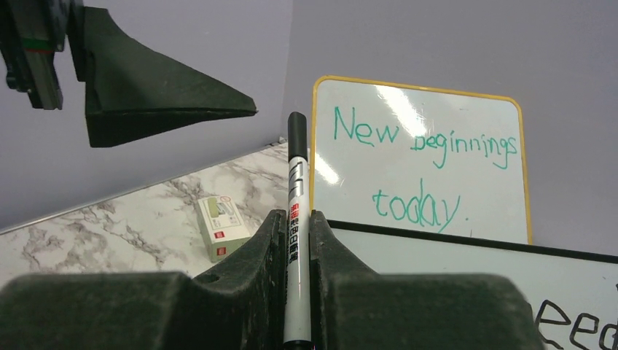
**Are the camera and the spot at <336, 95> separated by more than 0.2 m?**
Yes.

